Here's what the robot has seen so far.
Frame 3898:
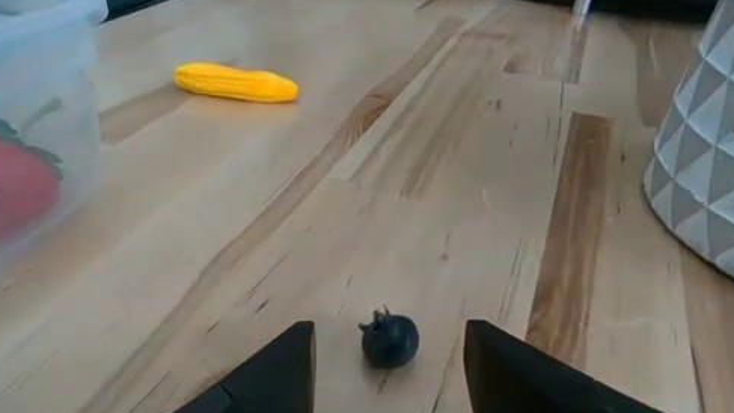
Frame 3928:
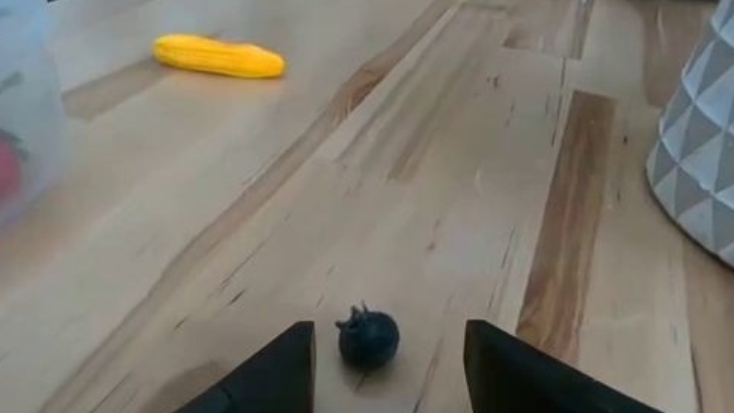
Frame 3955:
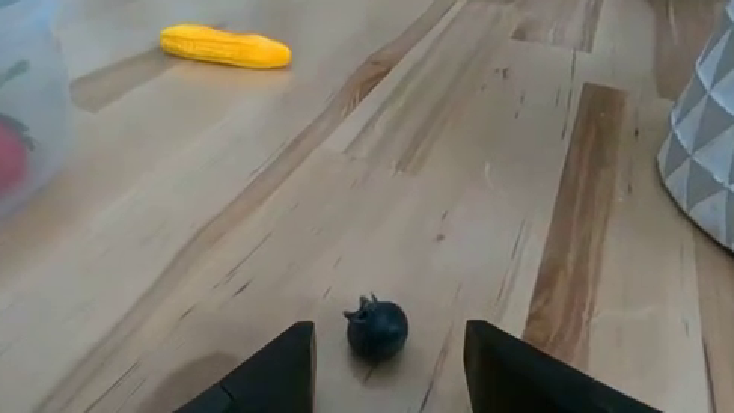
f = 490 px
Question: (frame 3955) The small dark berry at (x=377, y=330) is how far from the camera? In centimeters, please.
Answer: Roughly 11.4 cm.

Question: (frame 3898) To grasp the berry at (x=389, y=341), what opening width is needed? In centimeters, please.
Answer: Roughly 1.5 cm.

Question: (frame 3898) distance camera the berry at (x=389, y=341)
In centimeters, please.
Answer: Roughly 12.4 cm.

